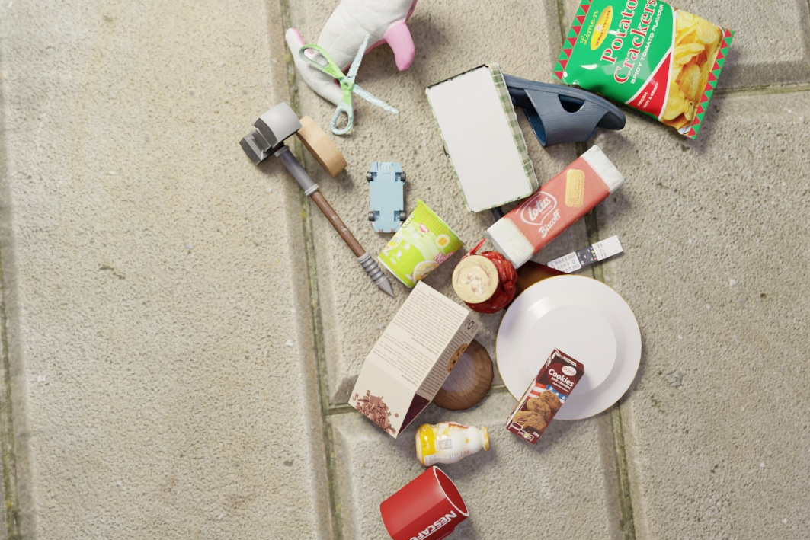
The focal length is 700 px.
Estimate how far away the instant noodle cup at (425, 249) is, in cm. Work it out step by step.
Endpoints: (442, 220), (391, 273)
True size ~ 11.1 cm
Size in the image = sqrt((442 - 391)**2 + (273 - 220)**2) = 74 px
Depth = focal length * true size / size in the image = 700 * 11.1 / 74 = 105.0 cm
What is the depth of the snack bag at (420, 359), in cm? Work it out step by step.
Endpoints: (453, 300), (369, 419)
True size ~ 21.3 cm
Size in the image = sqrt((453 - 369)**2 + (419 - 300)**2) = 146 px
Depth = focal length * true size / size in the image = 700 * 21.3 / 146 = 102.1 cm
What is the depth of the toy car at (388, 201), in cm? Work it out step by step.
Endpoints: (386, 162), (386, 233)
True size ~ 10.9 cm
Size in the image = 233 - 162 = 71 px
Depth = focal length * true size / size in the image = 700 * 10.9 / 71 = 107.5 cm
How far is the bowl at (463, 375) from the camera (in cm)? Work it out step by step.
Endpoints: (482, 345), (441, 407)
True size ~ 11.5 cm
Size in the image = sqrt((482 - 441)**2 + (407 - 345)**2) = 74 px
Depth = focal length * true size / size in the image = 700 * 11.5 / 74 = 108.8 cm
